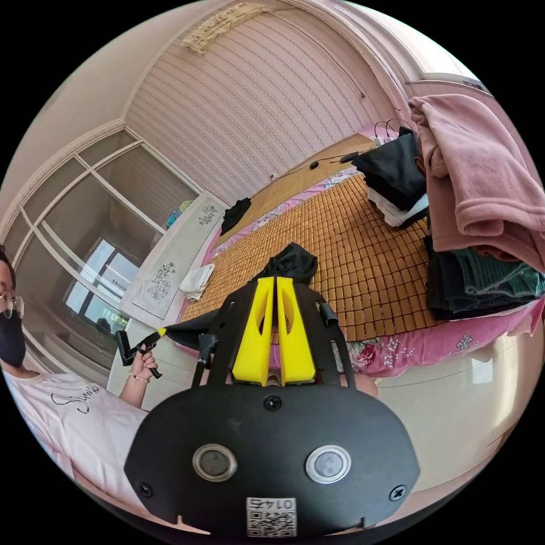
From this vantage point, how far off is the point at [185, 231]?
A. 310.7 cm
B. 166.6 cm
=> B.
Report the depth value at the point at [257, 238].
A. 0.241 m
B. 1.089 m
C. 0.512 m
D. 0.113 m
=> B.
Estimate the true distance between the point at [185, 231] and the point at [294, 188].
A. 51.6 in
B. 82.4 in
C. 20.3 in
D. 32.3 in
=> A.
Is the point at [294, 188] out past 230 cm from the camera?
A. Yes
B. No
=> B.
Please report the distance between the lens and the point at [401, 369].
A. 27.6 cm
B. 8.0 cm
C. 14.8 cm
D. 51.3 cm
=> A.
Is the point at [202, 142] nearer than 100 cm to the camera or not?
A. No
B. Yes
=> A.
